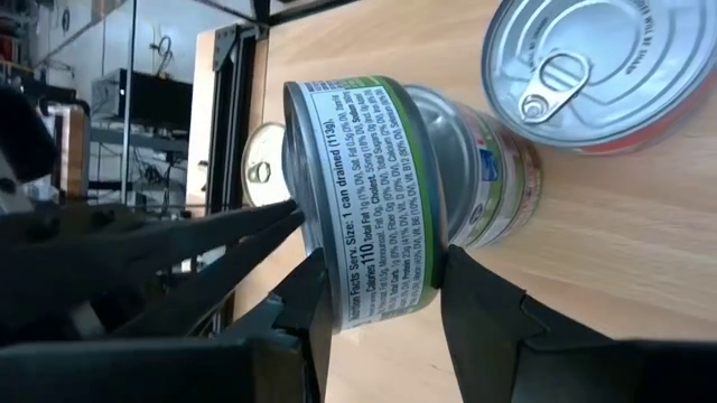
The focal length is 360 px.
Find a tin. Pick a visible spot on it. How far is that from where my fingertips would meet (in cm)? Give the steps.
Where the fingertips would meet: at (390, 264), depth ≈ 10.9 cm
Tin: at (362, 162), depth ≈ 9.0 cm
Forward = object depth - fingertip depth = 9.0 - 10.9 = -1.9 cm
Right of the fingertips ≈ -0.9 cm
Down from the fingertips ≈ -2.8 cm
Distance = √(forward² + right² + down²) = √((-1.9)² + (-0.9)² + (-2.8)²) = 3.5 cm
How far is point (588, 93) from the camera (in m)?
0.14
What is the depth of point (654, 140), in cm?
17.4
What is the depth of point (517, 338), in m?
0.06
